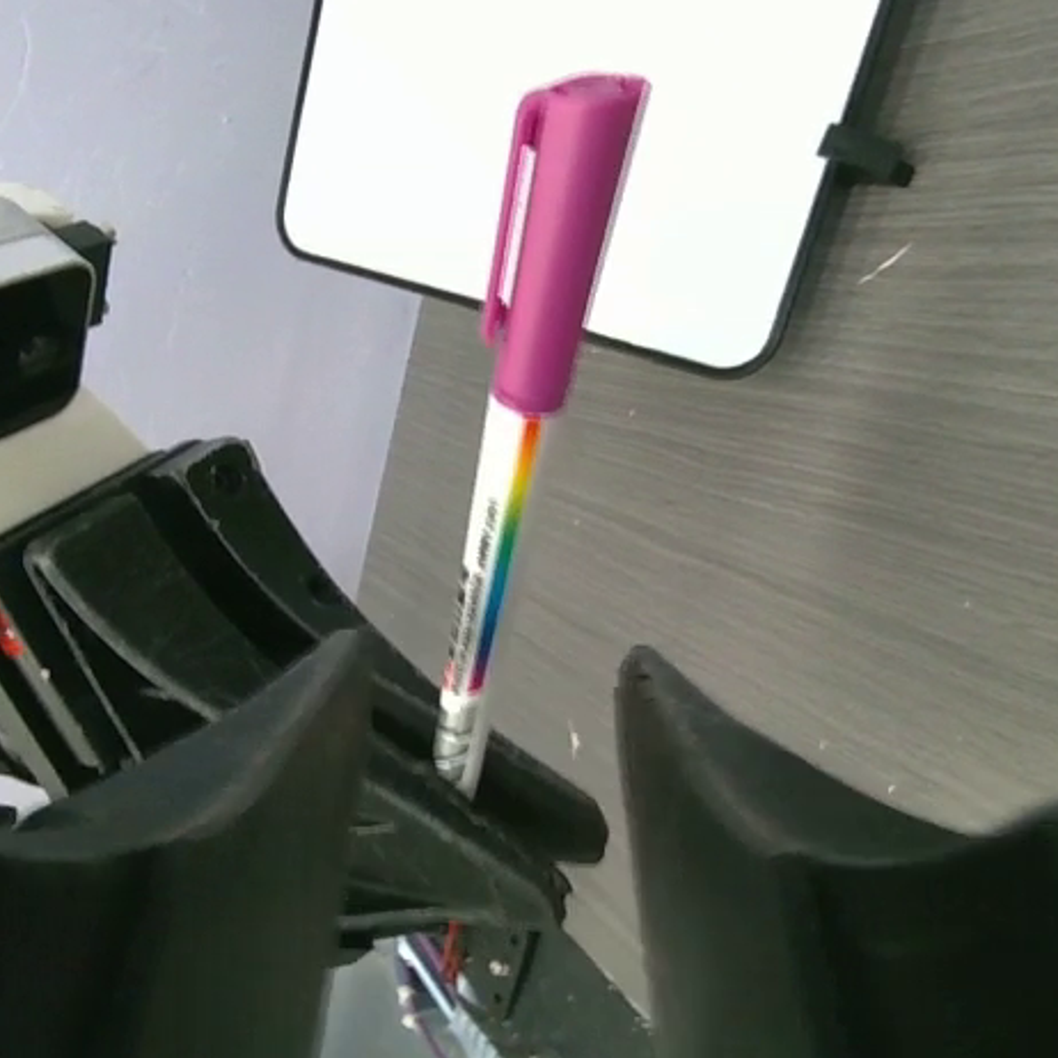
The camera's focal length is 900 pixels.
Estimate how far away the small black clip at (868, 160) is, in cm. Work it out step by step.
Actual size: about 4.0 cm
Edge pixels: (820, 143), (913, 176)
Apparent size = sqrt((913 - 820)^2 + (176 - 143)^2) = 99 px
Distance = focal length * actual size / apparent size = 900 * 4.0 / 99 = 36.4 cm
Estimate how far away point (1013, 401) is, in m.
0.321
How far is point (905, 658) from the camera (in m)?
0.348
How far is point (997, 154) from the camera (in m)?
0.335
